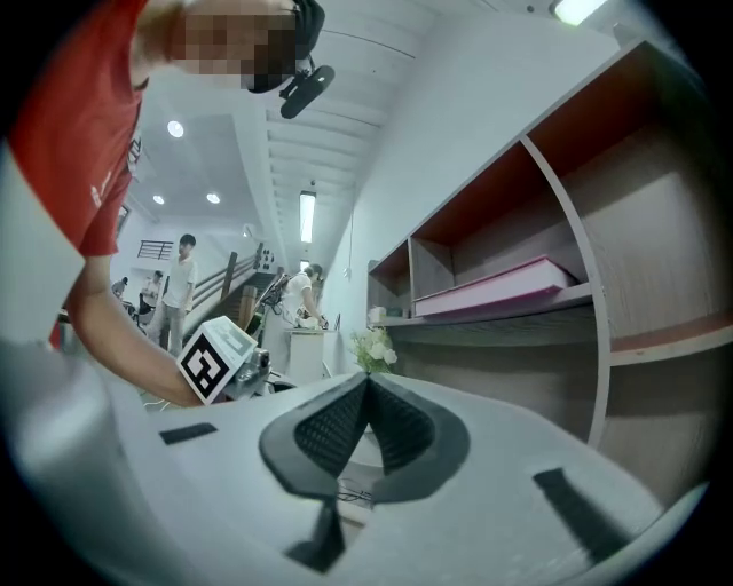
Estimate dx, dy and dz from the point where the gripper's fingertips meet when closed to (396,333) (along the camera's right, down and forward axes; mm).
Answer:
(118, 123, 552)

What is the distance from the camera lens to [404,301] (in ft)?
2.149

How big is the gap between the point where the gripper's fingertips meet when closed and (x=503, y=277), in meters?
0.184

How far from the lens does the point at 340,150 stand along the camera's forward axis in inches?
63.85

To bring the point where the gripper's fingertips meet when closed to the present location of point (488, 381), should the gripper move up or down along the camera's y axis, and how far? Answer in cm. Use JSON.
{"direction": "down", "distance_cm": 14.3}

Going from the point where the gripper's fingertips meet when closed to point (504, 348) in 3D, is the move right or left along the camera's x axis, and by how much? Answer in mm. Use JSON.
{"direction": "right", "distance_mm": 273}

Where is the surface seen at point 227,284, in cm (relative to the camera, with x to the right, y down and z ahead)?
(-343.9, -10.6, 354.0)

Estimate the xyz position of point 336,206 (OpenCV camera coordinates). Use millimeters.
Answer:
(-493, -1257, 2475)

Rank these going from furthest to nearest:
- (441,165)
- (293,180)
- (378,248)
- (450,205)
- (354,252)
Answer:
(293,180) → (354,252) → (378,248) → (441,165) → (450,205)

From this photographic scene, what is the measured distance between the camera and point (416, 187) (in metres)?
0.692

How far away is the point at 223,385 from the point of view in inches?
4.98

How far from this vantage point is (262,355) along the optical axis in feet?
0.651

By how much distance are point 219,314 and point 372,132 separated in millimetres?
4163

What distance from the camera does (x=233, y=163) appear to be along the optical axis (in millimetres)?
1741

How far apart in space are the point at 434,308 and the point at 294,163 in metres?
2.351

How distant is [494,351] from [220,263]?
494.8 centimetres

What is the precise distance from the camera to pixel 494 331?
29.3 centimetres

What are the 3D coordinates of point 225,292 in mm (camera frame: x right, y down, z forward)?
(-3436, 89, 3458)

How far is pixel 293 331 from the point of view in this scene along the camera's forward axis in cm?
132.7

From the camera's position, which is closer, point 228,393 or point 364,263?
point 228,393

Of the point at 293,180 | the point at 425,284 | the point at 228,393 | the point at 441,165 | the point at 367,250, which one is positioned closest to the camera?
the point at 228,393

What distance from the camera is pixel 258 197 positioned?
6.412ft

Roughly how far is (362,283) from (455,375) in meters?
1.014

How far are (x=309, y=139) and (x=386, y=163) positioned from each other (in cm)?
111.4

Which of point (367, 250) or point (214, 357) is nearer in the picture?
point (214, 357)

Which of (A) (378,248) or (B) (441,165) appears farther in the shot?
(A) (378,248)

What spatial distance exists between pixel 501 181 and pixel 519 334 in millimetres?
267
